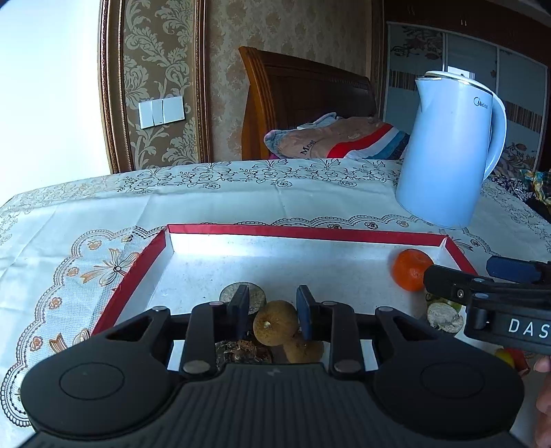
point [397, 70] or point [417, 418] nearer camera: point [417, 418]
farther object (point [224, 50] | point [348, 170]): point [224, 50]
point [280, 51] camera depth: 1167 mm
